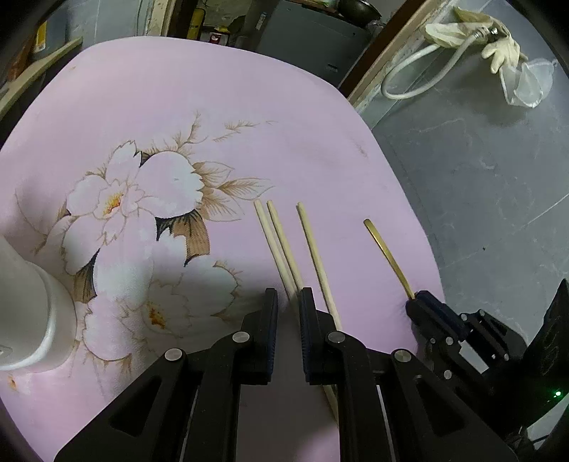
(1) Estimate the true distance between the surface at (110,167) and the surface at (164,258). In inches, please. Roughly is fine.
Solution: Around 3 inches.
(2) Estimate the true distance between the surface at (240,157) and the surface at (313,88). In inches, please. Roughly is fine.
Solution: Around 8 inches.
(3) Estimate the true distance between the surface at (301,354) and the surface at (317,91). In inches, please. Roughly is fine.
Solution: Around 12 inches.
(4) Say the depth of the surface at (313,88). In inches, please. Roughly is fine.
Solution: 10 inches from the camera.
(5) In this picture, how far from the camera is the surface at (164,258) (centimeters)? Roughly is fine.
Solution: That's 11 centimeters.
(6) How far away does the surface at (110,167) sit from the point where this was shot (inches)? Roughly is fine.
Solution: Approximately 4 inches.
